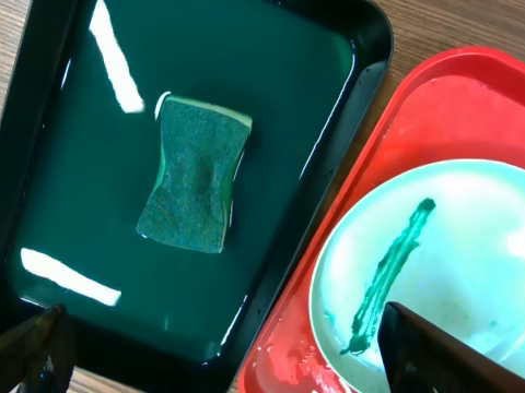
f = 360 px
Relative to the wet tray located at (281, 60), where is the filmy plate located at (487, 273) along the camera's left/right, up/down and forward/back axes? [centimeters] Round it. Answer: 15 to the right, then 14 down, then 3 forward
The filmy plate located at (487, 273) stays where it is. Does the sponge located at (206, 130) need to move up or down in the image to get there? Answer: down
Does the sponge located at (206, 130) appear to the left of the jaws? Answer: Yes
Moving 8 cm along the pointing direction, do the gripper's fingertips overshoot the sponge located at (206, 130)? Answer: No
